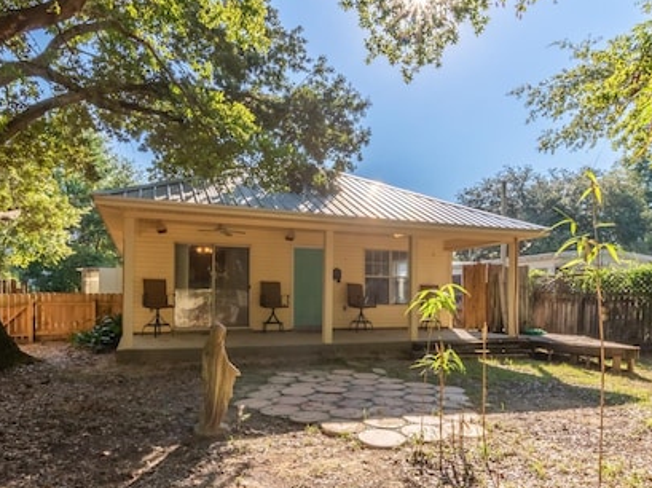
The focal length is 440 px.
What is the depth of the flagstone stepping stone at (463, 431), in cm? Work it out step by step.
Edge pixels: (442, 429), (480, 431)
True size ≈ 35.2 cm
Size in the image = √((480 - 442)² + (431 - 429)²) = 38 px
Distance = focal length × true size / size in the image = 440 × 35.2 / 38 = 407.6 cm
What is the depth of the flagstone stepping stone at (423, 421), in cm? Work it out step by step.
Edge pixels: (402, 417), (439, 422)
True size ≈ 37.5 cm
Size in the image = √((439 - 402)² + (422 - 417)²) = 37 px
Distance = focal length × true size / size in the image = 440 × 37.5 / 37 = 445.9 cm
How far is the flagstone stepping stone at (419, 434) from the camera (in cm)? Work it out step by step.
Edge pixels: (401, 432), (438, 434)
True size ≈ 34.4 cm
Size in the image = √((438 - 401)² + (434 - 432)²) = 37 px
Distance = focal length × true size / size in the image = 440 × 34.4 / 37 = 409.1 cm
